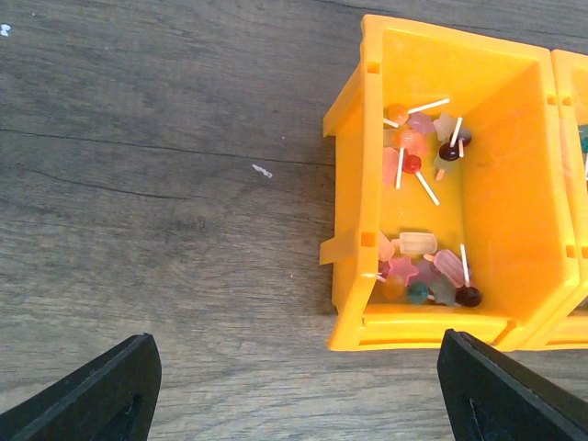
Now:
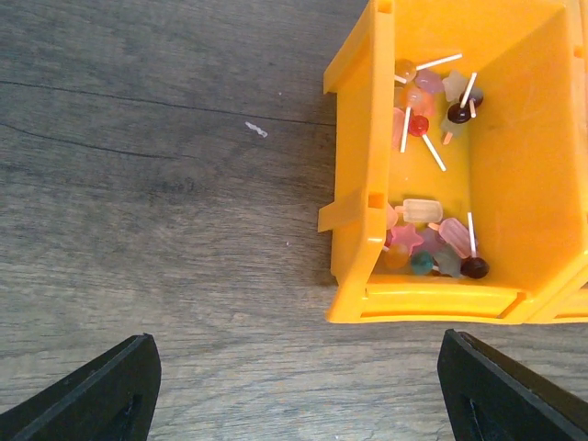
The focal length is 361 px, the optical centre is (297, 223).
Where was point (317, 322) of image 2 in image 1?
[319, 350]
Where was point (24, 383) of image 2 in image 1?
hidden
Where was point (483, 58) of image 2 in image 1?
[469, 102]
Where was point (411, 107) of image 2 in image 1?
[404, 148]
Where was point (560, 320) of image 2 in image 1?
[553, 346]
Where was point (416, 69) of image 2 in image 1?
[408, 112]
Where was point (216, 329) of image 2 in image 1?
[225, 357]
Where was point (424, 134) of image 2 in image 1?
[418, 171]
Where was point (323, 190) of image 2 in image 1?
[324, 225]
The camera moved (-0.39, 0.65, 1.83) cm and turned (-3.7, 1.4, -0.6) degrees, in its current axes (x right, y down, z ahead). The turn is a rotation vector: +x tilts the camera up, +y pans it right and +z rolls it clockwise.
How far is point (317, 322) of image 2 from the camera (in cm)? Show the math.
In image 1: (319, 350)
Lens distortion: small
Corrected for the turn = (319, 350) rotated by (3.7, -1.4, 0.6) degrees = (309, 324)
Parallax in x = 309 − 317 = -8 px, too small to triangulate
Estimated depth ≈ 21.5 cm
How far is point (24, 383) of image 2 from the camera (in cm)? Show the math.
In image 1: hidden, so can't triangulate
Estimated depth ≈ 17.6 cm
